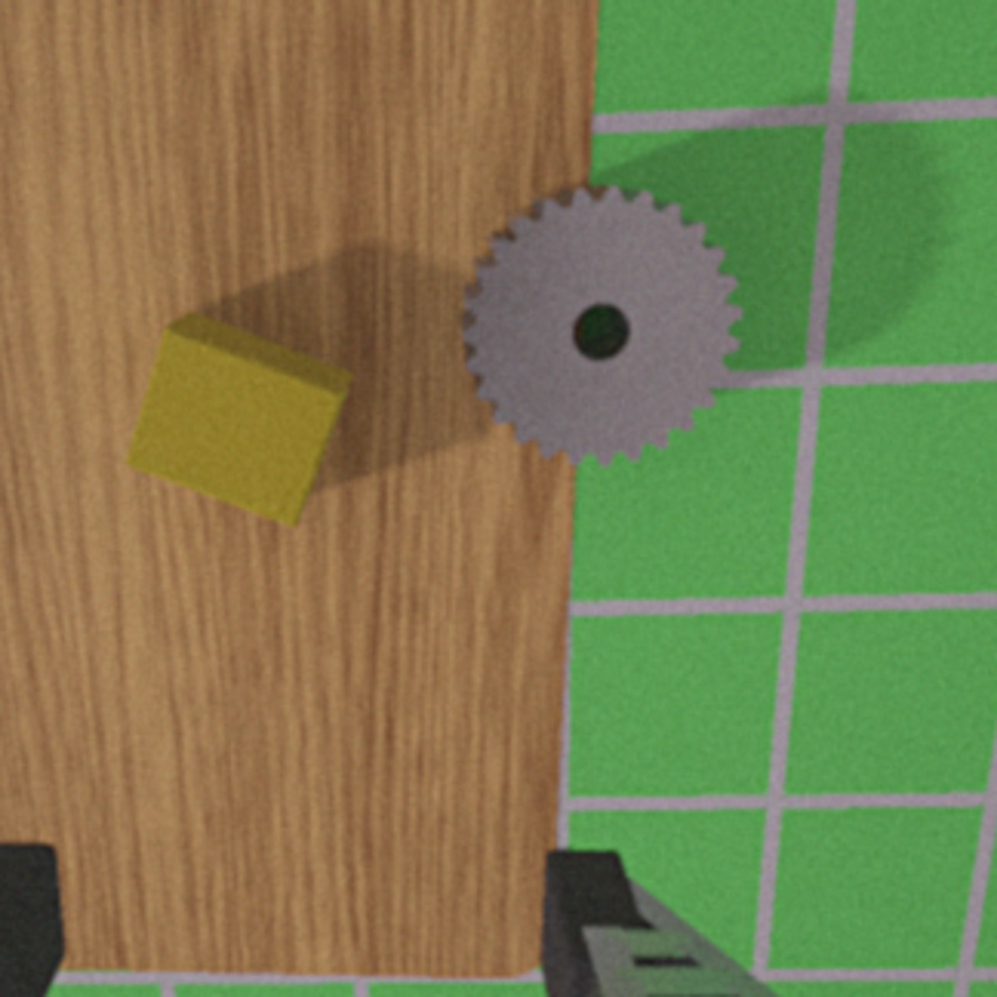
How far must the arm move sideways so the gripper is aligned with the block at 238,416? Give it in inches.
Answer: left: 0.8 inches
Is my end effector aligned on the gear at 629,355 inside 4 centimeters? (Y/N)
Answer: N
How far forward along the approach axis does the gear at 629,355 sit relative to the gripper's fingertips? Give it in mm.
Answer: 93 millimeters
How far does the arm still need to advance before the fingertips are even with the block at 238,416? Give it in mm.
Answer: 97 millimeters
